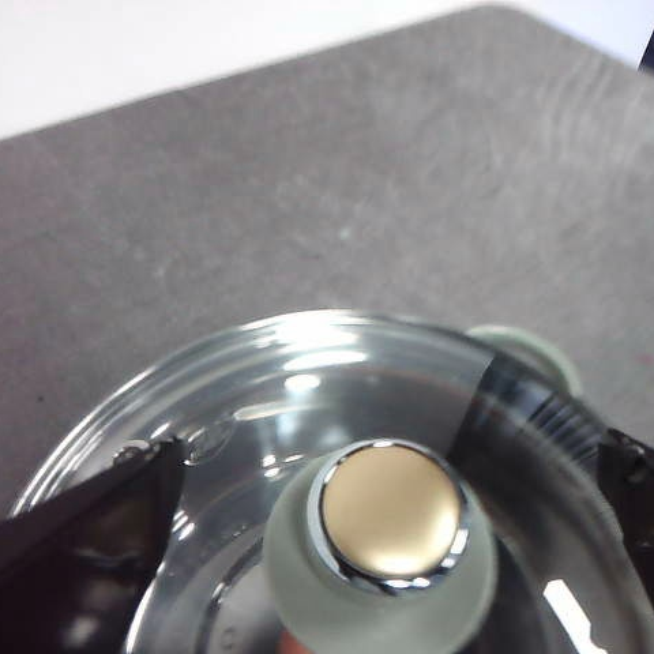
Point the gripper at the knob located at (387, 511): going by the camera picture, up or down? -> Shift down.
Estimate how much forward motion is left before the fingertips come level with the knob located at (387, 511). -> About 3.0cm, forward only.
